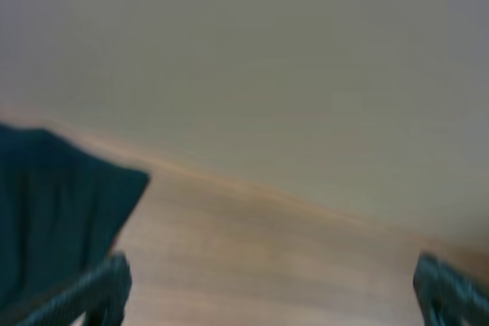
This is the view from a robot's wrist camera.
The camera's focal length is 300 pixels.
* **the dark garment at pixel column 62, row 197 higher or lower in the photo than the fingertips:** higher
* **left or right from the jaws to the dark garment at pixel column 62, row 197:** left
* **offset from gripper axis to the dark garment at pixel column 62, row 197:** 30.9 cm left / 15.8 cm down
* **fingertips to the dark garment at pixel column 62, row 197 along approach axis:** 28.5 cm
